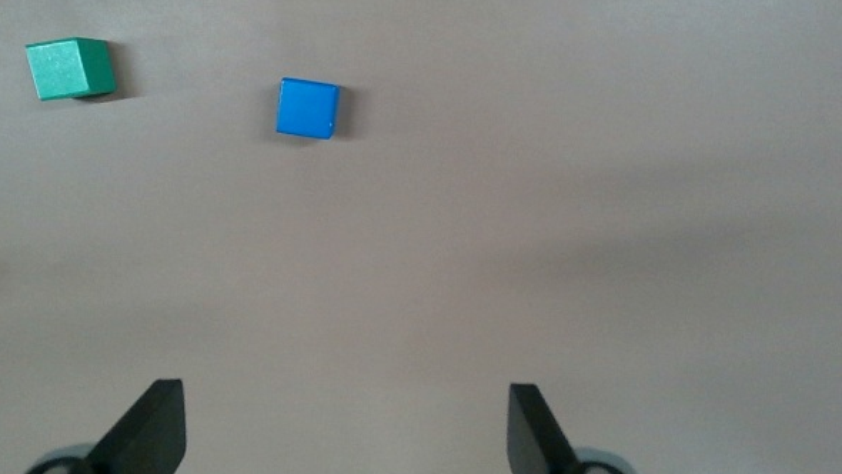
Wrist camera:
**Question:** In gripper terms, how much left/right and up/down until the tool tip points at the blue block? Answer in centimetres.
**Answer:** Slide 5.9 centimeters left and 10.0 centimeters up.

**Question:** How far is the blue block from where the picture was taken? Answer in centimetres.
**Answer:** I'd estimate 49.8 centimeters.

